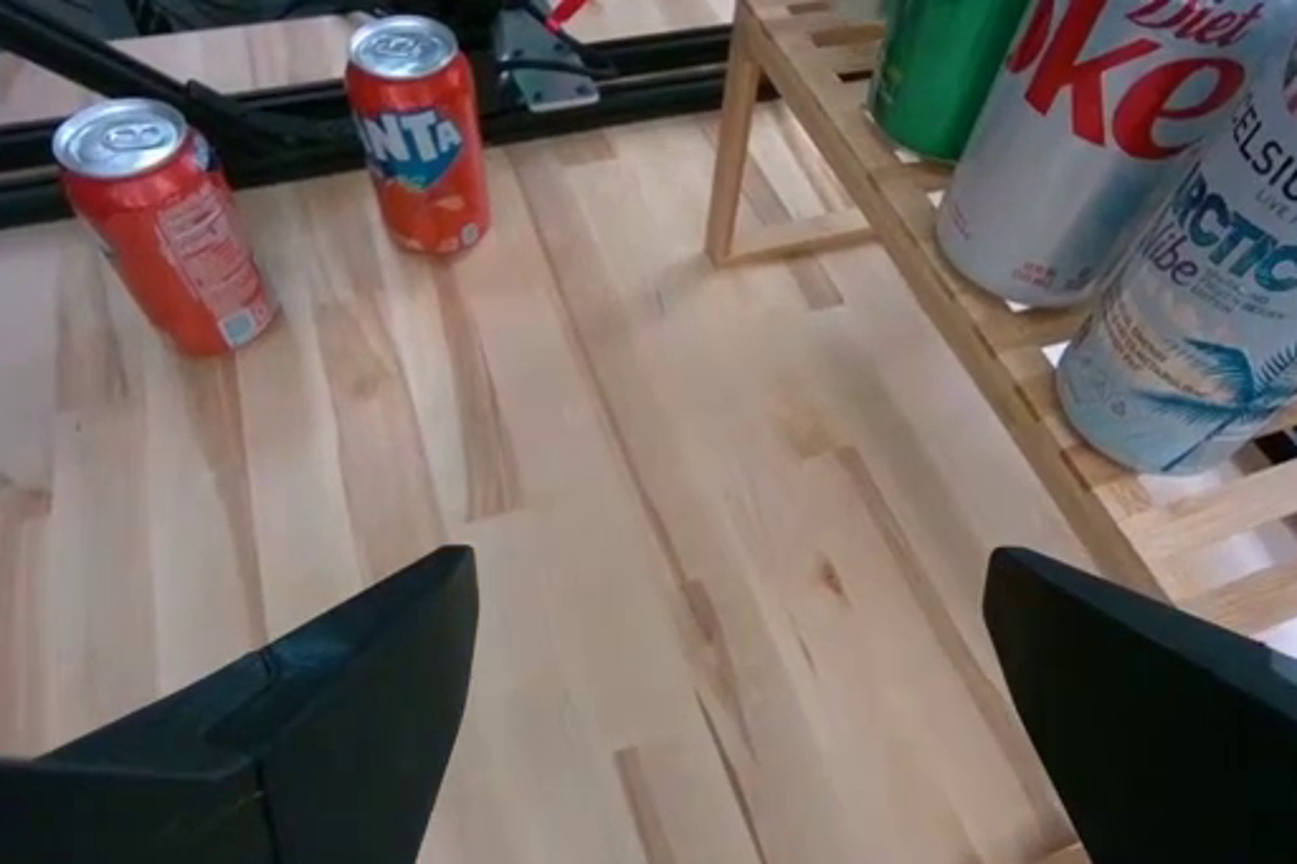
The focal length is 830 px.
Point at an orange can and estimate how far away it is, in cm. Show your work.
Pixel: (409, 77)
Edge pixels: (367, 148), (477, 121)
Size in pixels = √((477 − 367)² + (148 − 121)²) = 113 px
Physical size ≈ 6.0 cm
Depth = focal length × physical size / size in pixels = 830 × 6.0 / 113 = 44.1 cm
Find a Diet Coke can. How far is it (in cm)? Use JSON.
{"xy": [1123, 77], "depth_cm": 20.8}
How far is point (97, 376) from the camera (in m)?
0.436
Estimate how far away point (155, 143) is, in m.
0.361
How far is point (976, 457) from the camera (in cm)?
44.8
